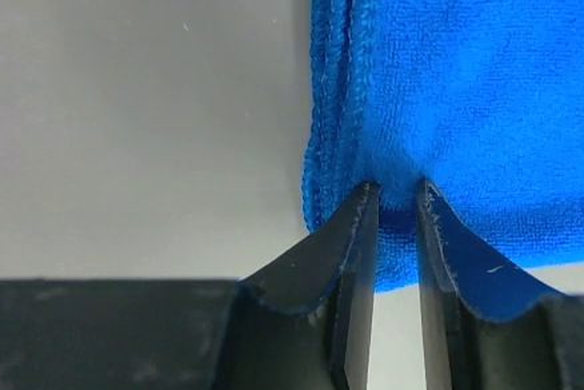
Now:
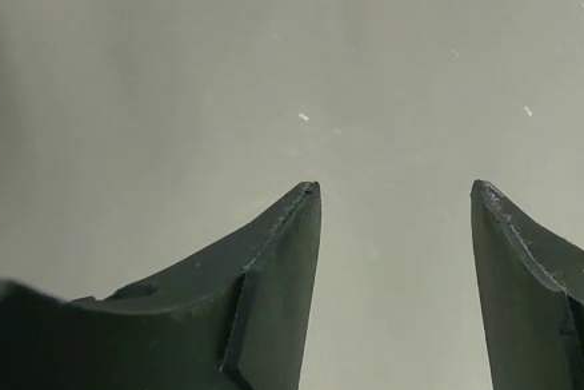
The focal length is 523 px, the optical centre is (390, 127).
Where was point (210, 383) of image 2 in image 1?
on the gripper
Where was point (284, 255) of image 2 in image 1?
on the gripper
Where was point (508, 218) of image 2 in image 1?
on the gripper
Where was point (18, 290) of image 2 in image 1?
on the gripper
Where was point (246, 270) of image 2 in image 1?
on the gripper
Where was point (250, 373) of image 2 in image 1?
on the gripper
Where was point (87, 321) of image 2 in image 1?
on the gripper
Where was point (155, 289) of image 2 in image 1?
on the gripper
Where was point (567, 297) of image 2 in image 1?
on the gripper
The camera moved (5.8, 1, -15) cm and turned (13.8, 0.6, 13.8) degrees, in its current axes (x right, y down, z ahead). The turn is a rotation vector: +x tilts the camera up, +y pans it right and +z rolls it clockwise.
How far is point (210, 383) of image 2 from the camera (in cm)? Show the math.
Same point in image 1: it moves with the camera, so can't triangulate
Estimated depth ~ 6.5 cm
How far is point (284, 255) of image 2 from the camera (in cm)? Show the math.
Same point in image 1: it moves with the camera, so can't triangulate
Estimated depth ~ 10.4 cm
